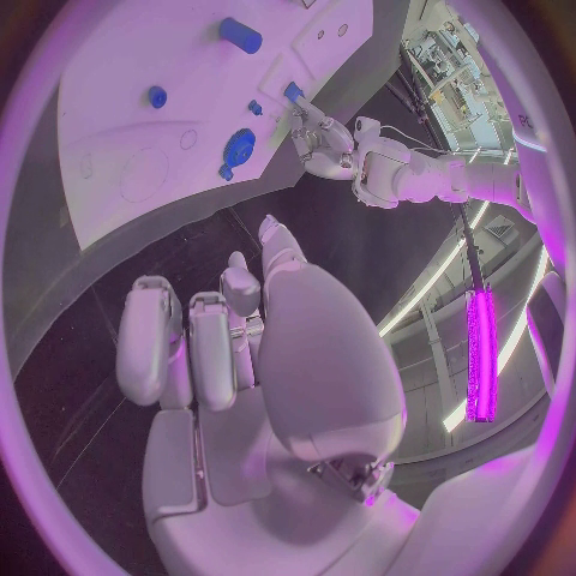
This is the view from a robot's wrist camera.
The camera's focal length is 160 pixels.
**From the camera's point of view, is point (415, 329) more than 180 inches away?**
No.

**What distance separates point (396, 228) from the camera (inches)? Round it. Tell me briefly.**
It's about 38 inches away.

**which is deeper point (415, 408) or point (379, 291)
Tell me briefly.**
Probably point (415, 408).

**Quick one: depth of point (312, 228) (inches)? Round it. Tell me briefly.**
40 inches from the camera.

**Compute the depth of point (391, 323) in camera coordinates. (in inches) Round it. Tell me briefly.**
Estimated at 82 inches.

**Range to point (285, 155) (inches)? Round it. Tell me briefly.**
Roughly 16 inches from the viewpoint.

